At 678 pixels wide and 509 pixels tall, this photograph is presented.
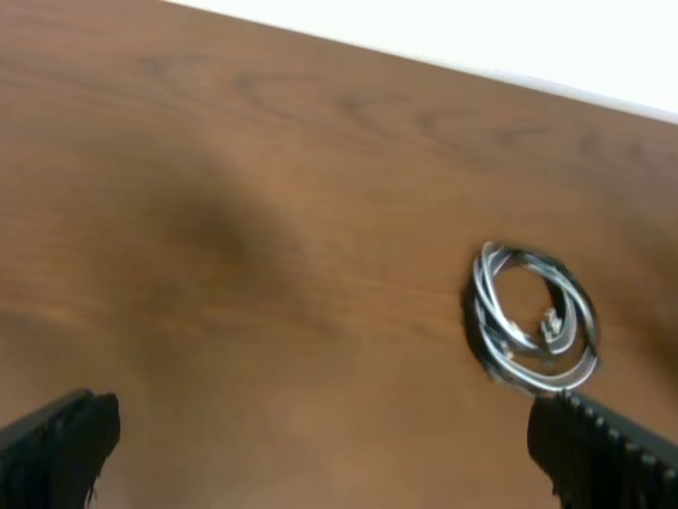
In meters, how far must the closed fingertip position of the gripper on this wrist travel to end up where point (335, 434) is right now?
0.257

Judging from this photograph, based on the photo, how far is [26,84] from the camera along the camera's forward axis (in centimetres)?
37.0

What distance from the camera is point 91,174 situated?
356 mm

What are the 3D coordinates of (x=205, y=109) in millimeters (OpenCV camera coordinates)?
(-124, -134, 420)

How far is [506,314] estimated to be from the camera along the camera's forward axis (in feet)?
1.423

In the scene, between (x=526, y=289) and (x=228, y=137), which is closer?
(x=228, y=137)

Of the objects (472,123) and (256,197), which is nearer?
(256,197)

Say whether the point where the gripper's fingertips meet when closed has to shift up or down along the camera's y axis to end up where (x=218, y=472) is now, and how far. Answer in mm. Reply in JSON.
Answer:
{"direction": "down", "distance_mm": 109}

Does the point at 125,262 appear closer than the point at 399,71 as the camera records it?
Yes

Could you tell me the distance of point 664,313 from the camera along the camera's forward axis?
1.675 ft

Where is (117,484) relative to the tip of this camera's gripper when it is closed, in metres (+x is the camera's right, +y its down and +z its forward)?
(-0.132, 0.107, 0.181)

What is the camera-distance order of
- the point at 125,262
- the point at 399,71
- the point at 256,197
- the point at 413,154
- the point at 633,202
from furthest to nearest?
the point at 633,202
the point at 399,71
the point at 413,154
the point at 256,197
the point at 125,262

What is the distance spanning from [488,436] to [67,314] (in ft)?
1.086

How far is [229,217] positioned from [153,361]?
130mm

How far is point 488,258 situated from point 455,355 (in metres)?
0.104

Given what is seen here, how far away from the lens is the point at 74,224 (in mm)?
334

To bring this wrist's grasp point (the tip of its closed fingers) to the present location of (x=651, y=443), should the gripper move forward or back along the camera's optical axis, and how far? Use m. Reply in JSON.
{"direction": "back", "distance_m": 0.026}

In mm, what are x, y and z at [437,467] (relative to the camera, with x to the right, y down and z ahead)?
(74, 161, 348)

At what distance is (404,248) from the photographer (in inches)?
16.86

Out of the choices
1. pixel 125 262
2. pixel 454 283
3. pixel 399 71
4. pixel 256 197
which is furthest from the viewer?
pixel 399 71

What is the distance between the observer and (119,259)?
33.4cm

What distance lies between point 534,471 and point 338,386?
17.8 centimetres

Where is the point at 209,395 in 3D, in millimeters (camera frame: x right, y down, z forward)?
(-90, 97, 316)

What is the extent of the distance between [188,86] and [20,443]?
16.28 inches

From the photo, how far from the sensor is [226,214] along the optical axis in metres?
0.380

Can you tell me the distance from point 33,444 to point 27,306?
0.926ft

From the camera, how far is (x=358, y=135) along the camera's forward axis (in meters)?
0.471
